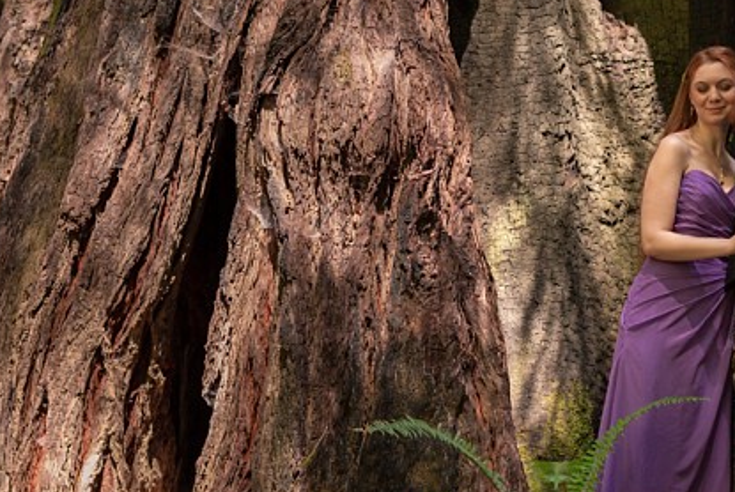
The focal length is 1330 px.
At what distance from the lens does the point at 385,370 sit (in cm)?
459

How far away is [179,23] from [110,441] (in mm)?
1681

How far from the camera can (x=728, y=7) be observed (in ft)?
19.6

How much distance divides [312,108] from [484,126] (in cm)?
127

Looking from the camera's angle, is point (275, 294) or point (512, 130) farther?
point (512, 130)

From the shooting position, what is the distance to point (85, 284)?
527 cm

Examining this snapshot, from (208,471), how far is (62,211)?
48.0 inches

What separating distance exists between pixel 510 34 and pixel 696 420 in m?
2.06

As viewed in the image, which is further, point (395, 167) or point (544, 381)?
point (544, 381)

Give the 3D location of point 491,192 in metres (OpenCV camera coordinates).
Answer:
(0.55, -0.24, 5.93)

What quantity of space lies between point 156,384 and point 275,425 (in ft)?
2.78

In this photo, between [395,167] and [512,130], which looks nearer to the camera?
[395,167]

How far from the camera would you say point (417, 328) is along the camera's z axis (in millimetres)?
4637

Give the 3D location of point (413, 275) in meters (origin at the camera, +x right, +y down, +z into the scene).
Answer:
(0.16, 0.10, 4.71)

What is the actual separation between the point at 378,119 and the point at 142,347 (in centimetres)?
132

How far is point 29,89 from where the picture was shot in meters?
5.73

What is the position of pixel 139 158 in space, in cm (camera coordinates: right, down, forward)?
(-89, -34, 529)

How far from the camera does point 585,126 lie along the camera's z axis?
5.93 meters

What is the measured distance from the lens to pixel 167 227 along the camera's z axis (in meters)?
5.22

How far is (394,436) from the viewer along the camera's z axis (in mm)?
4515

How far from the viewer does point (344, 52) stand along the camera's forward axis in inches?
195
